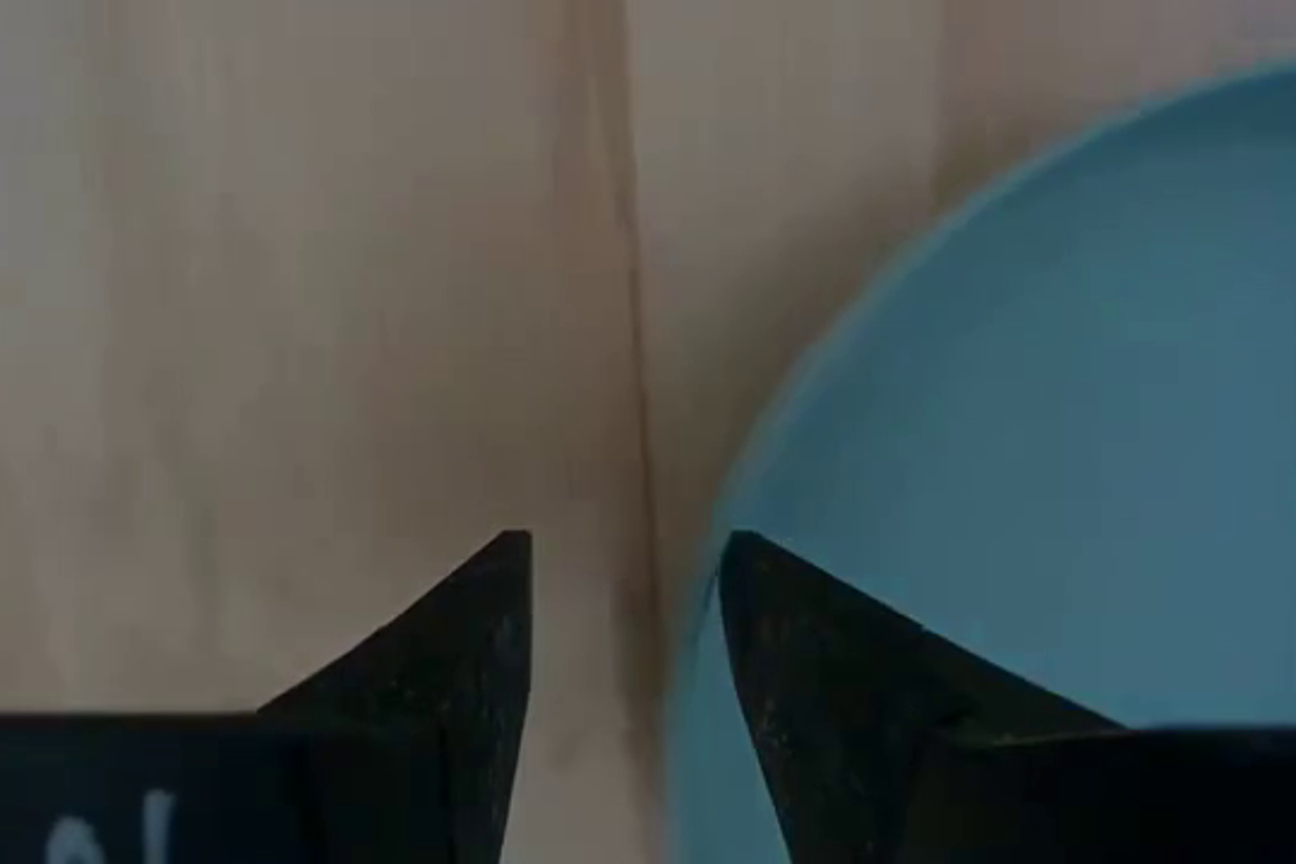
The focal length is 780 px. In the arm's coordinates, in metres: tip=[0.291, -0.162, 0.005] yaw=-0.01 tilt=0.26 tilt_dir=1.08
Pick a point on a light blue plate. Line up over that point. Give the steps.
Light blue plate: pixel (1045, 433)
Going straight down, the gripper lands at: (623, 549)
Error right in the image ≈ 0.070 m
Error up in the image ≈ 0.018 m
Image right, in the arm's axes = (cos(yaw), sin(yaw)) = (cos(-0.01), sin(-0.01)) = (1.000, -0.010)
Image up, in the arm's axes = (-sin(yaw), cos(yaw)) = (0.010, 1.000)
Move = error right × image right + error up × image up = 0.070 × (1.000, -0.010) + 0.018 × (0.010, 1.000) = (0.070, 0.017) m
New position = tip + move = (0.291, -0.162) + (0.070, 0.017) = (0.361, -0.145) m
Distance to move = √(0.070² + 0.017²) = 0.072 m
Lined up before moving (within 0.02 m)? 0.072 ≥ 0.02, so no
